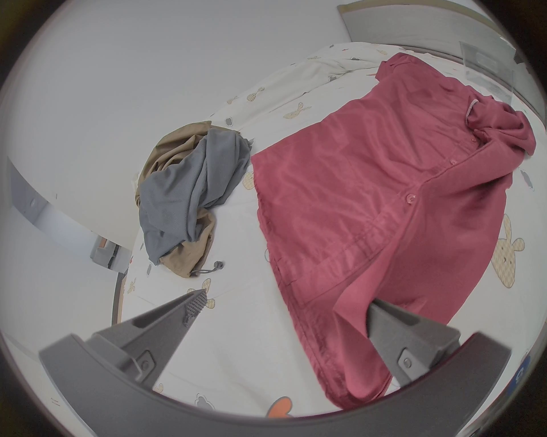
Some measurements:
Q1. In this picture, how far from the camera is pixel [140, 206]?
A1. 0.30 m

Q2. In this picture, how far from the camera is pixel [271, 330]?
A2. 0.14 m

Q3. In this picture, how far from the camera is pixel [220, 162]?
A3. 0.27 m

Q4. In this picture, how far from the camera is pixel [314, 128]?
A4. 0.25 m

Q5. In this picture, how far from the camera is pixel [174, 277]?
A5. 0.27 m

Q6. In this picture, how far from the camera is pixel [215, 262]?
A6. 0.21 m

